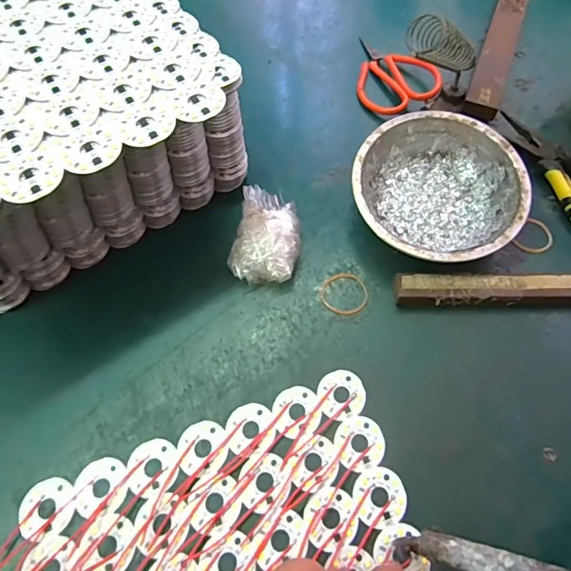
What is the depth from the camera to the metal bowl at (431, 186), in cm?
35.5
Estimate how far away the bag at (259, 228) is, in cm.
34.1
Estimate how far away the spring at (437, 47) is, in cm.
36.8
